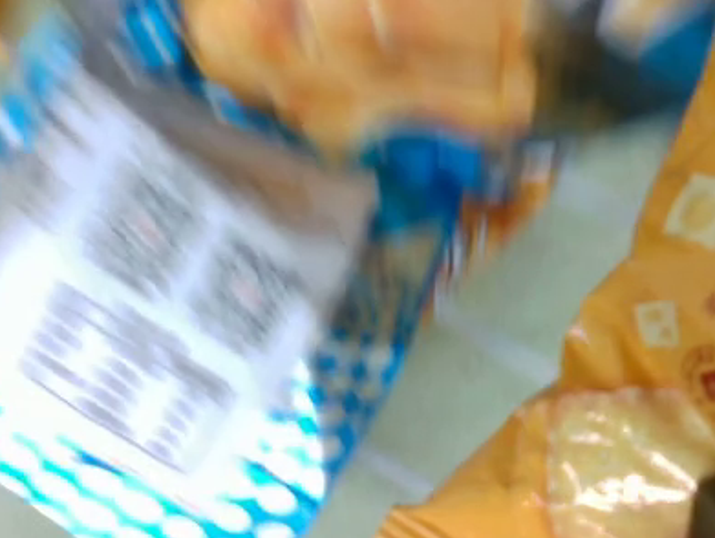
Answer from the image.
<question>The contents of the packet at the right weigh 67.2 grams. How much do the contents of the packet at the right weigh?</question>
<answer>The contents of the packet at the right weigh 67.2 grams.</answer>
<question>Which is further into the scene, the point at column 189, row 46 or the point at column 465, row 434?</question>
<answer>point at column 465, row 434</answer>
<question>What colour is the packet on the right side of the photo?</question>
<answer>Yellow-orange</answer>
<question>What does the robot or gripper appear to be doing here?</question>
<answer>It seems to be handling or sorting packaged goods, though the blur makes it hard to be sure.</answer>
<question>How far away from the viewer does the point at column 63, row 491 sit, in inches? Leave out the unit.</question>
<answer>9.9</answer>
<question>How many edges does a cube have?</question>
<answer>Twelve edges</answer>
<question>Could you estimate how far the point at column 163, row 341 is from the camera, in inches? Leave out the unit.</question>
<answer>9.6</answer>
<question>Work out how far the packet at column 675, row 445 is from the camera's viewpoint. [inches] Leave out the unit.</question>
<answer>4.4</answer>
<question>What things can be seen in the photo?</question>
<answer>Several shiny packets and a pale tiled surface</answer>
